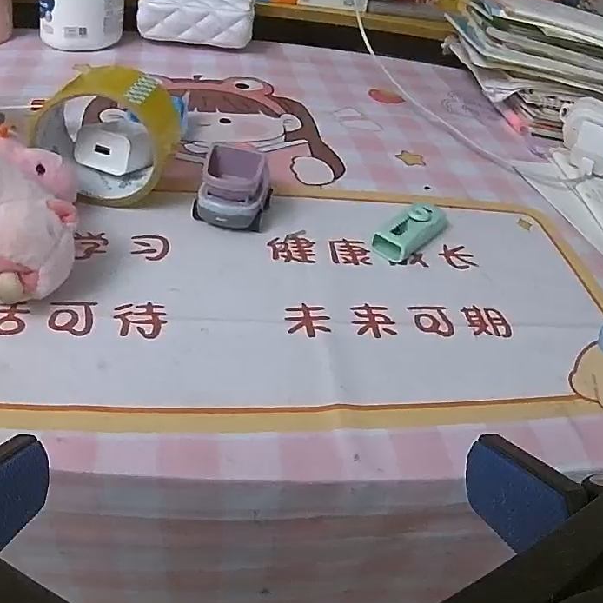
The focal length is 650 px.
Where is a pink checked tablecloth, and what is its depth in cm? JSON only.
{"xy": [241, 448], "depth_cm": 27.5}
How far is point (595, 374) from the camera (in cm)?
33.7
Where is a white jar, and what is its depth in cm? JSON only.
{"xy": [81, 1], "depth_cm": 59.6}
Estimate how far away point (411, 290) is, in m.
0.378
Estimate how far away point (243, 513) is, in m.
0.268
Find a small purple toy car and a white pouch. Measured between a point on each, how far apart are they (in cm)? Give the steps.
Small purple toy car: at (233, 194), depth ≈ 38.7 cm
White pouch: at (194, 14), depth ≈ 63.8 cm
Gap in the image plane ≈ 23.6 cm
Depth gap = 63.8 - 38.7 = 25.1 cm
Distance = sqrt(gap in the image plane^2 + depth gap^2) = sqrt(23.6^2 + 25.1^2) = 34.5 cm
